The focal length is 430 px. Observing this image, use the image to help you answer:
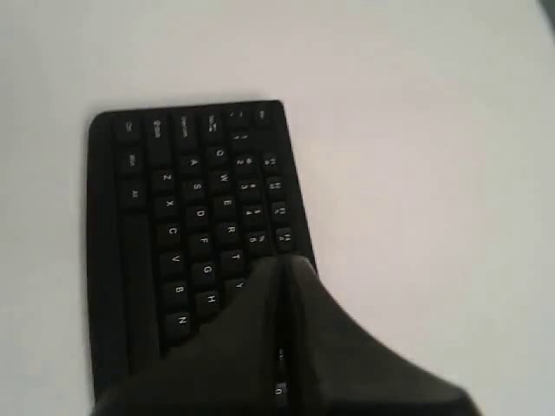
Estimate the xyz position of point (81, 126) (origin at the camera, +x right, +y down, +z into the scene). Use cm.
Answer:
(-14.2, -4.6, 31.2)

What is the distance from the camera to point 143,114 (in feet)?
1.011

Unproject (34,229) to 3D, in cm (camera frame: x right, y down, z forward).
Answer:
(-16.0, 2.6, 28.5)

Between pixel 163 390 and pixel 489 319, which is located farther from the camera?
pixel 489 319

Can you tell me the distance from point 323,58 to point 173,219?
191mm

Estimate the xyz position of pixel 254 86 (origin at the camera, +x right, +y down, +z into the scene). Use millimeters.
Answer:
(-18, -85, 347)

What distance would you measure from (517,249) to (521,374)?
0.092m

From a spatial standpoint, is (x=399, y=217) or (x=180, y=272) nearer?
(x=180, y=272)

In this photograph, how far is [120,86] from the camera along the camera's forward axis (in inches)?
12.83

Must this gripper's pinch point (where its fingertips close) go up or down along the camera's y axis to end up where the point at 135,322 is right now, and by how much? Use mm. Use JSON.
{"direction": "down", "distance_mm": 47}

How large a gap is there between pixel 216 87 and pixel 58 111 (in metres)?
0.116

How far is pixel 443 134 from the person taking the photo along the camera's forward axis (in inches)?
14.32

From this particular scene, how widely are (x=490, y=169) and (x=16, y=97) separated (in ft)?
1.219

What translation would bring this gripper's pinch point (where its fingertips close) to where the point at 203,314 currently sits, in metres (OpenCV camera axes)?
(-0.048, 0.044, 0.148)

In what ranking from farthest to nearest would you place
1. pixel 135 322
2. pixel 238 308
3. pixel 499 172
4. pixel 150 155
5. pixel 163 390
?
pixel 499 172, pixel 150 155, pixel 135 322, pixel 238 308, pixel 163 390

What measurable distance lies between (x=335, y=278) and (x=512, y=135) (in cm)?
21.2

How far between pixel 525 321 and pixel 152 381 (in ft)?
1.097

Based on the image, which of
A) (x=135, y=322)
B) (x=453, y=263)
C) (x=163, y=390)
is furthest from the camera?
(x=453, y=263)

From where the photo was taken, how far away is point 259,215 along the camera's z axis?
0.976 feet

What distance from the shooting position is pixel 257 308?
0.285 feet

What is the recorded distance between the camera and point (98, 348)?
0.257 meters

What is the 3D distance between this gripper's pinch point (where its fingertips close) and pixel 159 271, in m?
0.172

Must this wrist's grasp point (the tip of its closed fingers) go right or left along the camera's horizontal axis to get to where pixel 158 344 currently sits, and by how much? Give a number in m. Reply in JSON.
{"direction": "left", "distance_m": 0.073}

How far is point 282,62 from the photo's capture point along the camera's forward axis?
359 mm

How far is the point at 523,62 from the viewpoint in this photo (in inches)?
16.26

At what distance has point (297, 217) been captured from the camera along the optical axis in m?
0.305

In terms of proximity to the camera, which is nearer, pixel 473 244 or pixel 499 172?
pixel 473 244
